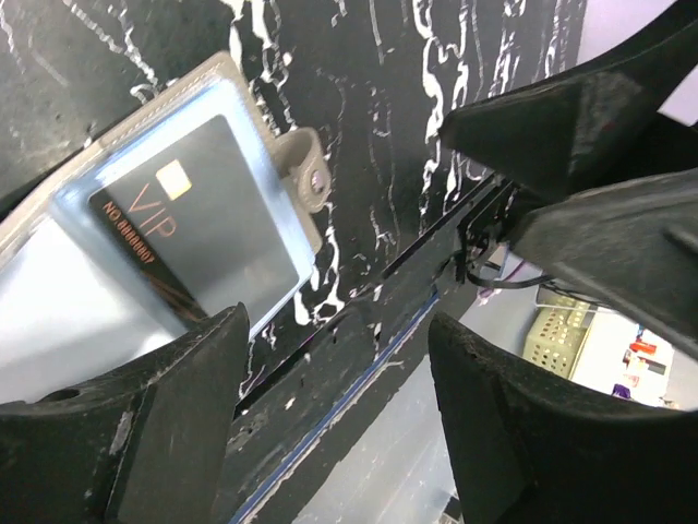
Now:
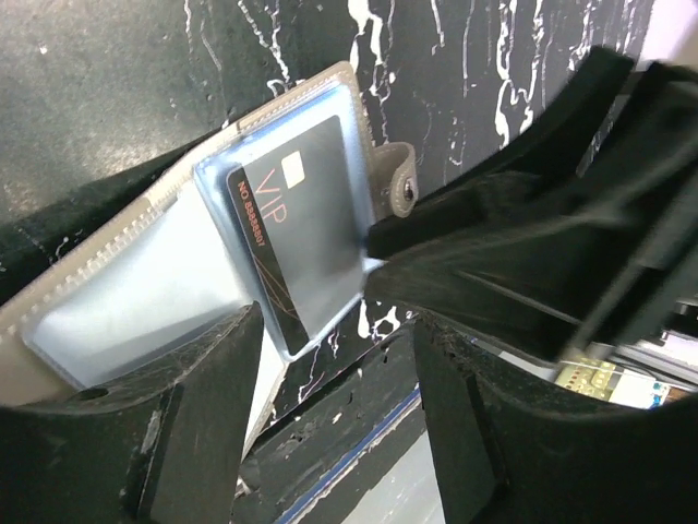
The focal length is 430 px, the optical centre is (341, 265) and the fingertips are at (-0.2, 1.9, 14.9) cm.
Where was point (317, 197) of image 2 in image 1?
[215, 201]
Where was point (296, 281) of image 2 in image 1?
[205, 289]
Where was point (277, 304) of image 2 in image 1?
[184, 315]
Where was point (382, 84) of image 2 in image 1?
[276, 68]
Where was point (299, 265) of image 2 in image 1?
[206, 274]
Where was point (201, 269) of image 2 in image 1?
[82, 299]
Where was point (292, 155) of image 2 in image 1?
[169, 165]
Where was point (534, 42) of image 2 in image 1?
out of view
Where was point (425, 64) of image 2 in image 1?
[327, 38]
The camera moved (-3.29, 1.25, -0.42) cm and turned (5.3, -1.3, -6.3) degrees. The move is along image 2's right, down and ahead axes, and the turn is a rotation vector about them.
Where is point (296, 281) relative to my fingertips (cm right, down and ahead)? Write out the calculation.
Match in image 1: (205, 289)
Lens distortion: small
Without the rotation = (205, 289) rotated by (-5.3, 1.3, 6.3) degrees = (211, 314)
Disparity in x = 211 - 296 = -85 px
Pixels from centre = 211 - 341 = -130 px
Depth = (focal length * move right - pixels from centre * move ahead) / disparity = (430 * (-3.29) - (-130) * (-0.42)) / (-85) = (-1414.7 - 54.6) / (-85) = -1469.3 / (-85) = 17.3 cm
Right of the camera = (x - centre x) * depth / focal length = (296 - 341) * 17.3 / 430 = -1.8 cm
Down from the camera = (y - centre y) * depth / focal length = (281 - 265) * 17.3 / 430 = 0.6 cm
Offset = (right, down, depth) - fingertips = (-1.8, 0.6, 17.3) - (-0.2, 1.9, 14.9) = (-1.6, -1.3, 2.4) cm
Between the fingers? no
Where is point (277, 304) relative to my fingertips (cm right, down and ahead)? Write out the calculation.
Match in image 1: (184, 315)
Lens distortion: small
Without the rotation = (184, 315) rotated by (-5.3, 1.3, 6.3) degrees = (186, 338)
Disparity in x = 186 - 277 = -91 px
Pixels from centre = 186 - 341 = -155 px
Depth = (focal length * move right - pixels from centre * move ahead) / disparity = (430 * (-3.29) - (-155) * (-0.42)) / (-91) = (-1414.7 - 65.1) / (-91) = -1479.8 / (-91) = 16.3 cm
Right of the camera = (x - centre x) * depth / focal length = (277 - 341) * 16.3 / 430 = -2.4 cm
Down from the camera = (y - centre y) * depth / focal length = (304 - 265) * 16.3 / 430 = 1.5 cm
Offset = (right, down, depth) - fingertips = (-2.4, 1.5, 16.3) - (-0.2, 1.9, 14.9) = (-2.2, -0.4, 1.4) cm
Between the fingers? maybe
